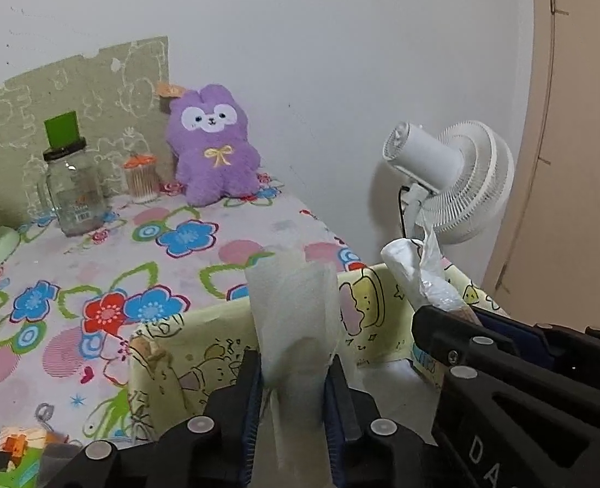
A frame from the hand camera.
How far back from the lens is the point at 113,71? Estimated at 46.6 cm.
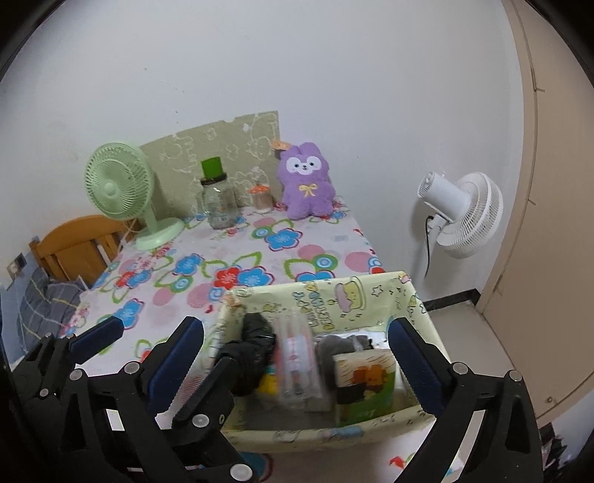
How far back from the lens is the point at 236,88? Estimated at 50.3 cm.
